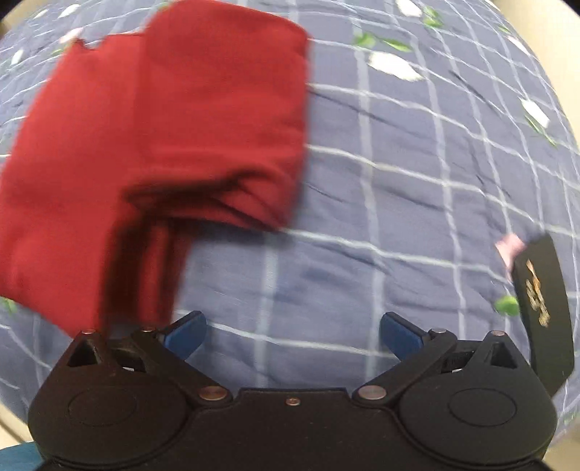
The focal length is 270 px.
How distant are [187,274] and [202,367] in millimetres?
60

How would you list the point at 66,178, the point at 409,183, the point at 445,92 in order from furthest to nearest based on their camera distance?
1. the point at 445,92
2. the point at 409,183
3. the point at 66,178

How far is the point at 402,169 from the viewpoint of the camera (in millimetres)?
183

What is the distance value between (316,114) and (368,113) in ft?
0.139

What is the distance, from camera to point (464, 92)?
0.671 ft

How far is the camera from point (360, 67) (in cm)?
19.9

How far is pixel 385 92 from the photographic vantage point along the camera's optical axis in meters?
0.195

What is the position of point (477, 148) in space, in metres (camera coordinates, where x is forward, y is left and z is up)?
(0.192, -0.167, 0.093)

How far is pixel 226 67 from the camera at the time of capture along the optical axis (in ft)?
0.459

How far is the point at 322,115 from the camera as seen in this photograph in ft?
0.616

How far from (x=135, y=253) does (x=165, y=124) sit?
0.079m

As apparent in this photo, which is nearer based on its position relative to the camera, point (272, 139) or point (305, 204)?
point (272, 139)

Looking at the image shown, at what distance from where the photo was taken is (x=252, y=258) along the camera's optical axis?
166 mm

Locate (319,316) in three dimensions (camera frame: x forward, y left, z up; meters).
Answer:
(0.159, -0.016, -0.039)

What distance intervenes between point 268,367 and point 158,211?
10.9 cm

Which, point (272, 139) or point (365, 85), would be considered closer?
point (272, 139)

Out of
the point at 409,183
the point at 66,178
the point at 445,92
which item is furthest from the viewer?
the point at 445,92

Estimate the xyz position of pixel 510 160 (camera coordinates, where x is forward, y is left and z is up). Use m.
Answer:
(0.191, -0.213, 0.088)

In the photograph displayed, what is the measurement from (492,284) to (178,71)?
0.275 meters

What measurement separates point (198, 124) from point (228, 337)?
0.129 m

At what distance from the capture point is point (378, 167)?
182 mm

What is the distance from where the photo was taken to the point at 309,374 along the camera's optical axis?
0.152 m

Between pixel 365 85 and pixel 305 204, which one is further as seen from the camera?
pixel 365 85
